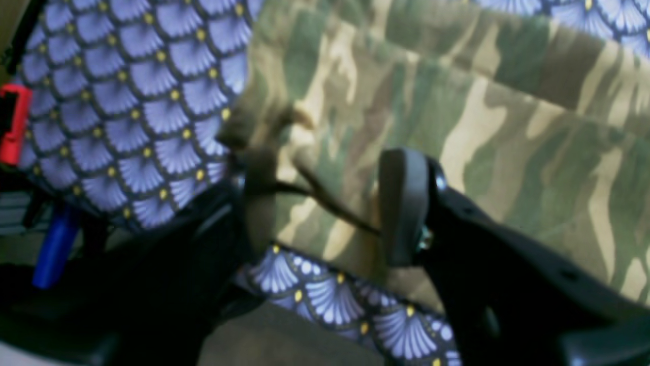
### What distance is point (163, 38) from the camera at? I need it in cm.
About 17.3 cm.

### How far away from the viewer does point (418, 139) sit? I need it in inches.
About 5.4 in.

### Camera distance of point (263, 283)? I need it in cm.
About 15.6 cm.

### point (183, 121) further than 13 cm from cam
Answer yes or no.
Yes.

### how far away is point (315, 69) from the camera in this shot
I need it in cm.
About 13.8 cm.

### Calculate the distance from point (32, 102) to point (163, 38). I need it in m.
About 0.111 m.

